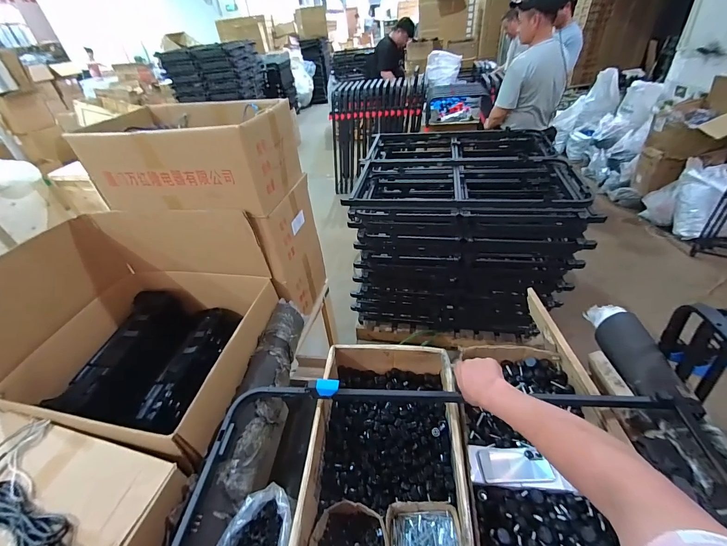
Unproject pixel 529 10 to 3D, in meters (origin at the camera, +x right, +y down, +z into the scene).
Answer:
(0.970, -1.528, 1.869)

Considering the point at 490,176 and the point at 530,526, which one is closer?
the point at 530,526

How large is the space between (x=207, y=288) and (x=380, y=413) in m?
0.784

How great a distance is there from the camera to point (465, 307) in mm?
1969

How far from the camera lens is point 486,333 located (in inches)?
71.94

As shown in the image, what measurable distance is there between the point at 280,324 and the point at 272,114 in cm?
63.5

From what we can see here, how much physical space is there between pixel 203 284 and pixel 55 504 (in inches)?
27.49

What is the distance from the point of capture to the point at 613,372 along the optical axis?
2.819 feet

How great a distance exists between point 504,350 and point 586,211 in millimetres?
753

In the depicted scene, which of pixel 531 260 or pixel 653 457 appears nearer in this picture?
pixel 653 457

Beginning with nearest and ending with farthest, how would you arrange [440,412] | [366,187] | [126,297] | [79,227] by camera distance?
[440,412]
[79,227]
[126,297]
[366,187]

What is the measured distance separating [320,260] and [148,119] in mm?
790

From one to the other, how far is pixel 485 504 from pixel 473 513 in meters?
0.093

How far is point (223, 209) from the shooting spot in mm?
968

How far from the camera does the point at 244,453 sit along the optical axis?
740mm

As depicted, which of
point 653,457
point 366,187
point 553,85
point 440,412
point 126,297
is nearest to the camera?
point 653,457

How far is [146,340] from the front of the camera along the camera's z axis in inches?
42.51

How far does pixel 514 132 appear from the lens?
2.021 meters

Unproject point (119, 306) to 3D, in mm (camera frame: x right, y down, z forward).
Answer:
(-881, 119, 1158)

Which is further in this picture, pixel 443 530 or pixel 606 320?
pixel 606 320

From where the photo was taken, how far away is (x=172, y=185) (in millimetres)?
917

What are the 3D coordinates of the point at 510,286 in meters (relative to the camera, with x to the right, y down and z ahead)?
(0.896, 0.083, 1.956)

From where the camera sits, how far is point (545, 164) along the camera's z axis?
1.639 metres
